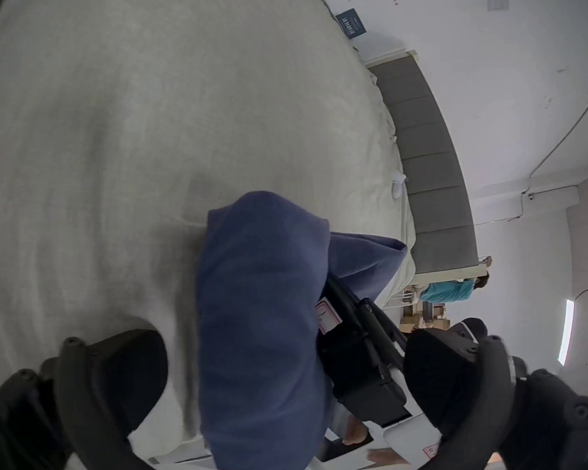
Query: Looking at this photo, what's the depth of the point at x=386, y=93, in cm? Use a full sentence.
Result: The camera is separated from the point at x=386, y=93 by 92.5 cm.
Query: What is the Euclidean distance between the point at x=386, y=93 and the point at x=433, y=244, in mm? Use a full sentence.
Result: The point at x=433, y=244 lies at a distance from the point at x=386, y=93 of about 763 mm.
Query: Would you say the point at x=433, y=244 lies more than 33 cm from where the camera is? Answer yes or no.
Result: yes
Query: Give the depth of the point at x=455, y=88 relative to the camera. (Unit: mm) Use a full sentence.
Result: The estimated depth of the point at x=455, y=88 from the camera is 1163 mm.
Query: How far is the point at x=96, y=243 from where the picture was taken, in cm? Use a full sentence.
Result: The point at x=96, y=243 lies at roughly 6.3 cm from the camera.
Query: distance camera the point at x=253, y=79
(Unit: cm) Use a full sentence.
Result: The distance from the camera to the point at x=253, y=79 is 15.3 cm.
